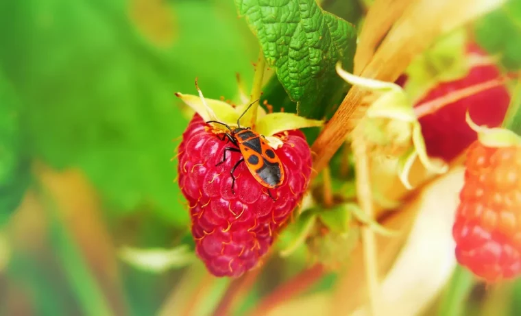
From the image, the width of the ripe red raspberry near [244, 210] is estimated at 0.7 inches.
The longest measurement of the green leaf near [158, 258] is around 0.5 inches.
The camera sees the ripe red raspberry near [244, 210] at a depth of 3.5 inches.
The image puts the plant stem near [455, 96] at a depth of 4.1 inches.
